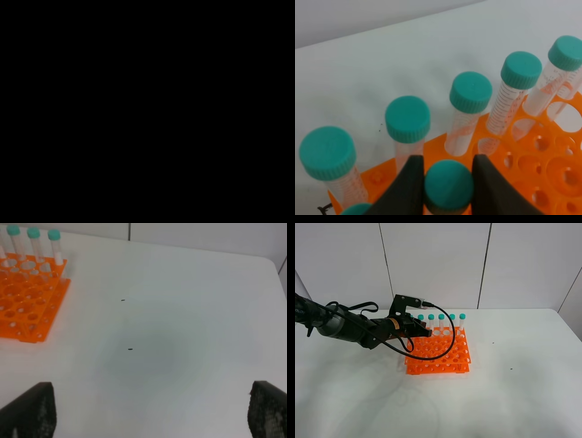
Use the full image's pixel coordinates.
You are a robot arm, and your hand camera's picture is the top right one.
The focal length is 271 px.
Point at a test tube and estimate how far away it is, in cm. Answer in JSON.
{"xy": [448, 185], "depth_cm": 10.7}
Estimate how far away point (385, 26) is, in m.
0.389
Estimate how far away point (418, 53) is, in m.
0.364
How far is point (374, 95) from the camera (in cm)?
31.3
